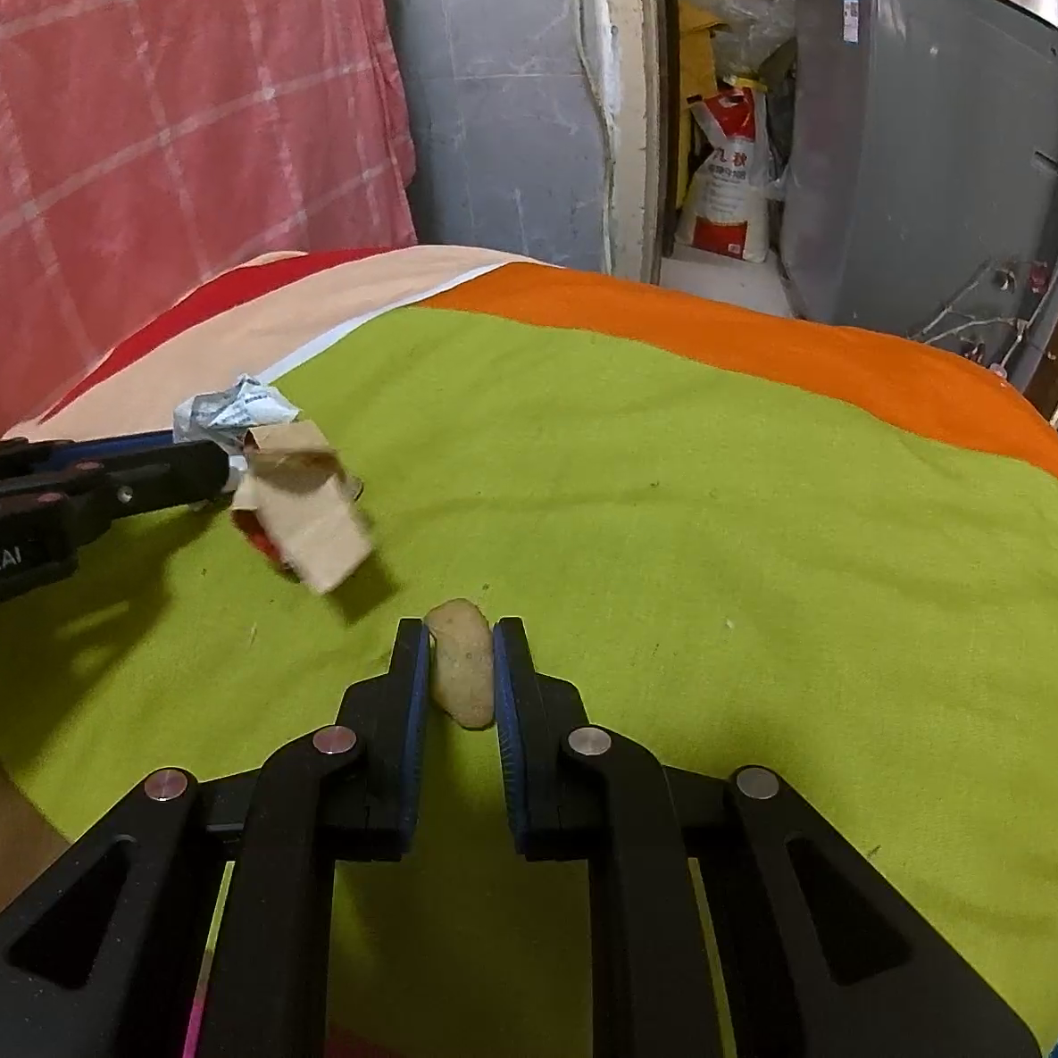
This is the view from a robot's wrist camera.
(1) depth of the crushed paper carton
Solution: 127 mm
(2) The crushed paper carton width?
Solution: 25 mm
